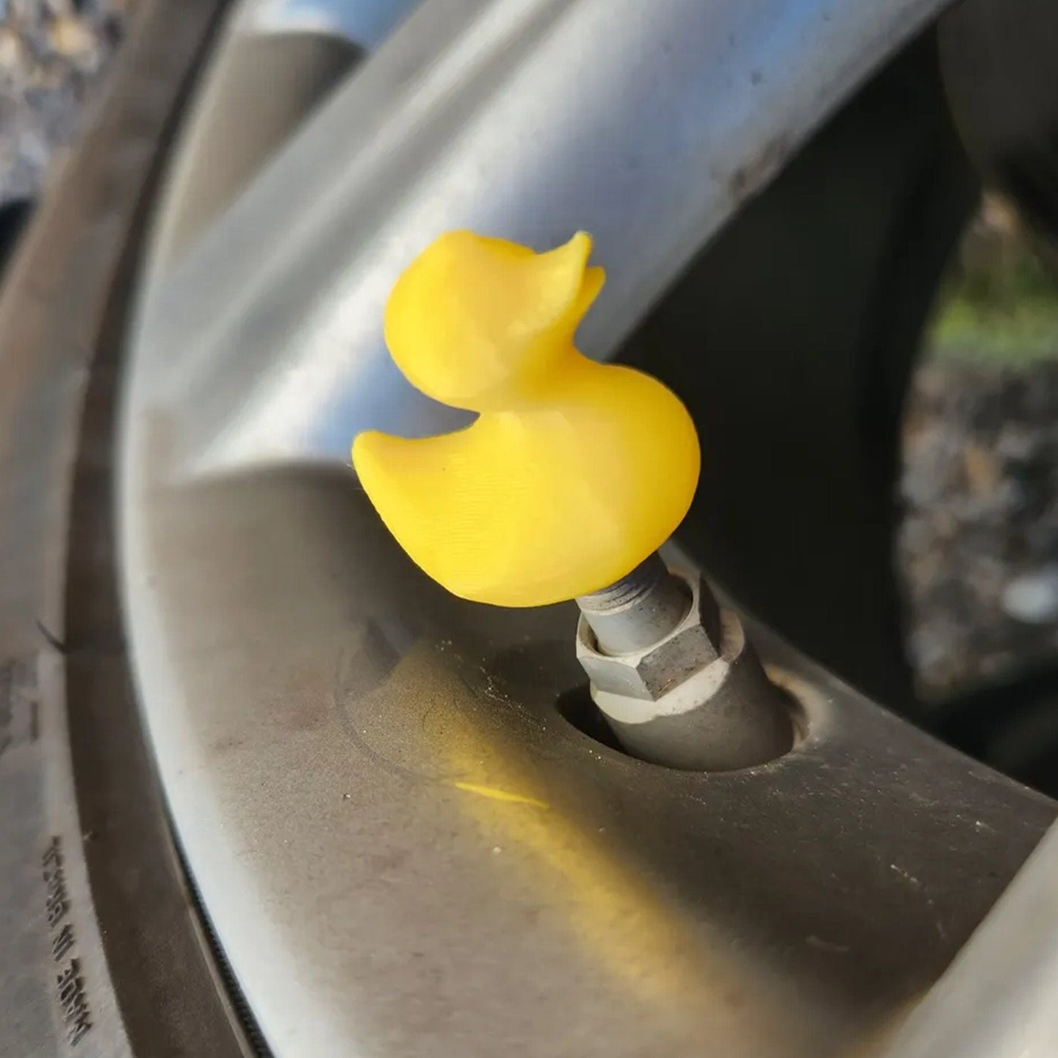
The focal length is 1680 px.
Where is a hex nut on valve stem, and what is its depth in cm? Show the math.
Pixel: (678, 675)
Endpoints: (598, 592), (763, 762)
Size in pixels = √((763 - 598)² + (762 - 592)²) = 237 px
True size ≈ 2.0 cm
Depth = focal length · true size / size in pixels = 1680 · 2.0 / 237 = 14.2 cm
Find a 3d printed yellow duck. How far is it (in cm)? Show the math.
Pixel: (530, 432)
Endpoints: (454, 232), (581, 594)
Size in pixels = √((581 - 454)² + (594 - 232)²) = 384 px
True size ≈ 2.8 cm
Depth = focal length · true size / size in pixels = 1680 · 2.8 / 384 = 12.2 cm
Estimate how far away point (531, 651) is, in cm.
15.5
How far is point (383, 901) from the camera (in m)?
0.13
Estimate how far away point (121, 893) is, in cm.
14.4
